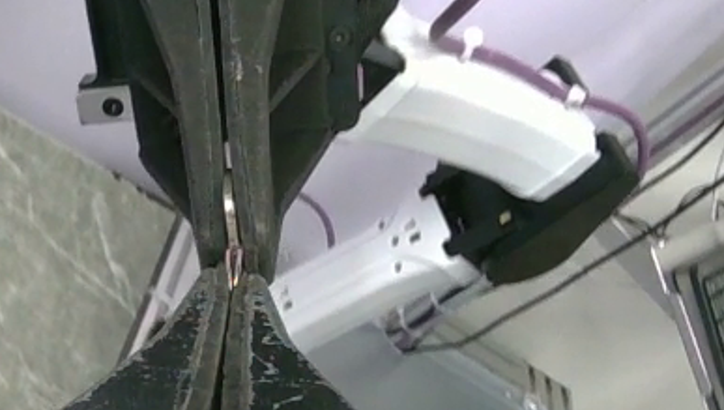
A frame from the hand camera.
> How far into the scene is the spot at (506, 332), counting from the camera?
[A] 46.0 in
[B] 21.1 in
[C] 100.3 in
A
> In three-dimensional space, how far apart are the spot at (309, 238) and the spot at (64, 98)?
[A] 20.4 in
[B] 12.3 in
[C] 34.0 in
B
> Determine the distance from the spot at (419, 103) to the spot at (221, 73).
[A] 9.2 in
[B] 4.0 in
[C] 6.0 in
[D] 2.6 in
A
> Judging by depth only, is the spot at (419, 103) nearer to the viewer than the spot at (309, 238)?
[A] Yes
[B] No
A
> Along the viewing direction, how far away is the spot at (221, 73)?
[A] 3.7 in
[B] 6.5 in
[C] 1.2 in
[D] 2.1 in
B
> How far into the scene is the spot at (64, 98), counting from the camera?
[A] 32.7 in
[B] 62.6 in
A
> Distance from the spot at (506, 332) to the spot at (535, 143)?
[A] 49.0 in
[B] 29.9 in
B
